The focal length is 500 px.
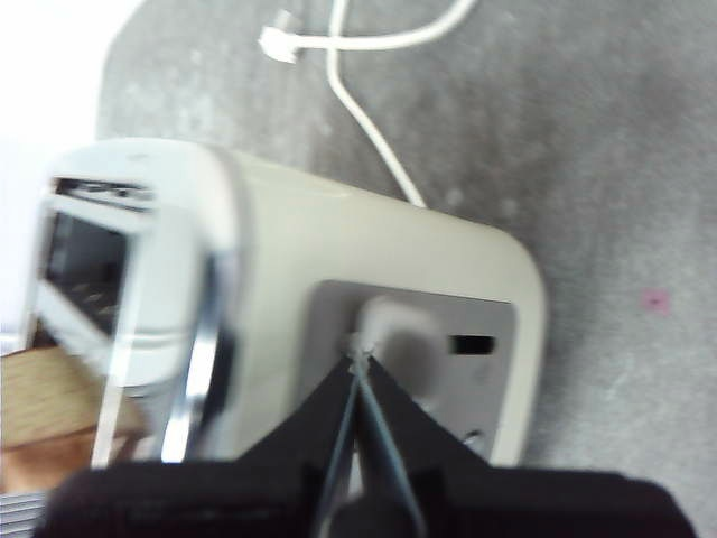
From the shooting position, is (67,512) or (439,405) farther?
(439,405)

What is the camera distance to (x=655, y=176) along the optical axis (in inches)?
8.64

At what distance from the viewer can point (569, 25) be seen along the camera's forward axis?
259mm

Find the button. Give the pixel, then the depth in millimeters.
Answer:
(392, 324), 157 millimeters

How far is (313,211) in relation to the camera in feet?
0.494

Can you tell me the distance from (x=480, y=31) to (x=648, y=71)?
0.108 meters

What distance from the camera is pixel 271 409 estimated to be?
138mm

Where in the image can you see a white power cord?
[357, 111]

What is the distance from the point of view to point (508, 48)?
285mm

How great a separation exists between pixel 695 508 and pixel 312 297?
0.573 ft

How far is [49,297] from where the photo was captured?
258 millimetres

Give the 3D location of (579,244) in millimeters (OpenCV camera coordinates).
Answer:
(101, -11, 241)

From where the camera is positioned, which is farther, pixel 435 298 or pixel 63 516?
pixel 435 298

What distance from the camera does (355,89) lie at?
0.385 m

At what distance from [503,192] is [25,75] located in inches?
39.80

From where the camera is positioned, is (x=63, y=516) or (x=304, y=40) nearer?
(x=63, y=516)

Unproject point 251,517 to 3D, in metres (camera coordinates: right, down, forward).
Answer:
(-0.012, 0.026, 0.053)

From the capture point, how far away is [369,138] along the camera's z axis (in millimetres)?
366

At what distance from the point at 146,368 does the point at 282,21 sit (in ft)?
1.372
